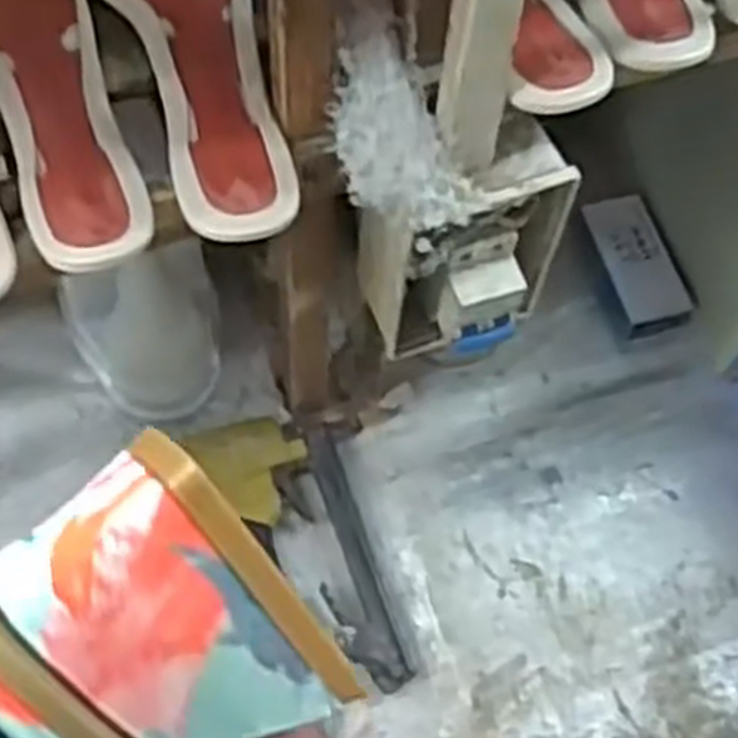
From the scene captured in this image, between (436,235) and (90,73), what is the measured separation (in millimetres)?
182

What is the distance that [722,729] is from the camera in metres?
0.718

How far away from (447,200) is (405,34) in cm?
7.5

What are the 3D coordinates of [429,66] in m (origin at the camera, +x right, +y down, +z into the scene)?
(0.026, -0.133, 0.490)

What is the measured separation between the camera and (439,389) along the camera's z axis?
80.6 centimetres

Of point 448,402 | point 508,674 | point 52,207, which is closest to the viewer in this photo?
point 52,207

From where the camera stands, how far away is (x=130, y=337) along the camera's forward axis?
2.332 ft

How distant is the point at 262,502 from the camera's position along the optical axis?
73.3cm

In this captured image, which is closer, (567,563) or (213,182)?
(213,182)

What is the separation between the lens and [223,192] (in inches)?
19.67

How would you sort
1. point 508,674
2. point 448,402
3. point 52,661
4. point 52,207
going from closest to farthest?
1. point 52,661
2. point 52,207
3. point 508,674
4. point 448,402

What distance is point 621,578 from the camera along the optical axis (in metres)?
0.757

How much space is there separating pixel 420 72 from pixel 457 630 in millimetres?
386

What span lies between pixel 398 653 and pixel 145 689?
1.805ft

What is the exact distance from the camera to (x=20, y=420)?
771mm

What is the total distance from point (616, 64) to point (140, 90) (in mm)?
222

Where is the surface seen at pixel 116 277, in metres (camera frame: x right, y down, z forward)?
(-0.158, -0.057, 0.686)

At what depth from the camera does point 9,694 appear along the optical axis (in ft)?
0.541

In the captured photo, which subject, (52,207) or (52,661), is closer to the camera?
(52,661)

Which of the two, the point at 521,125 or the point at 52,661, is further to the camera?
the point at 521,125

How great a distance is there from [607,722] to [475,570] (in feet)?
0.402

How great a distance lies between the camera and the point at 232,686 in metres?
0.183

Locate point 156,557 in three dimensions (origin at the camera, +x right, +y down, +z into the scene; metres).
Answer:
(-0.034, 0.030, 0.178)
